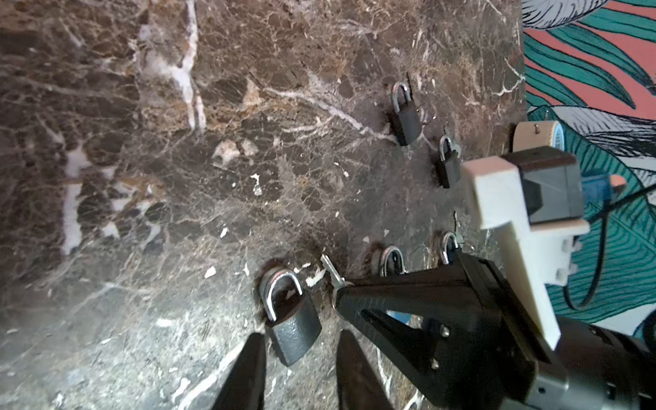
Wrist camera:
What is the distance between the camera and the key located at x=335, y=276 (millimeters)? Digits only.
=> 226
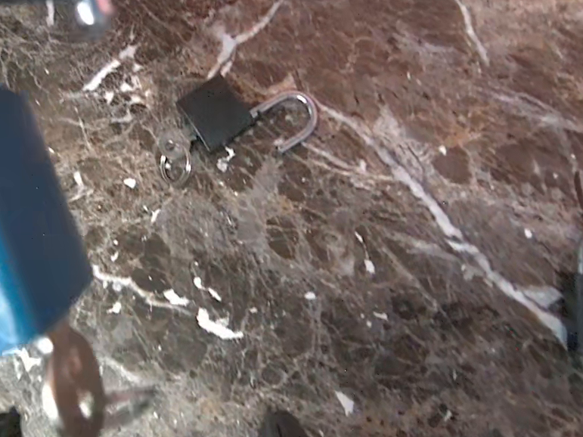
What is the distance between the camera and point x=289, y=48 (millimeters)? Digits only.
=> 284
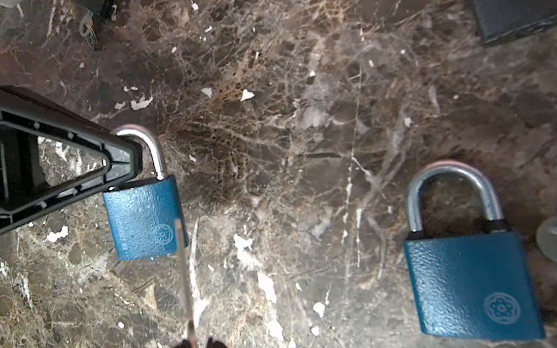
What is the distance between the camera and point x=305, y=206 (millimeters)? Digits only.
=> 197
